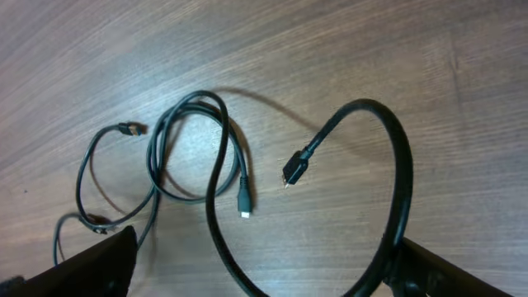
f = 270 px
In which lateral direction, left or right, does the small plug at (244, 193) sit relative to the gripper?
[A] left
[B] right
[A]

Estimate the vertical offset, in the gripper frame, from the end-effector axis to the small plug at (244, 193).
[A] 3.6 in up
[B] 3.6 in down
[B]

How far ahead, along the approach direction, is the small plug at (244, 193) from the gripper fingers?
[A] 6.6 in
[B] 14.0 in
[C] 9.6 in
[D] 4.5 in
[A]

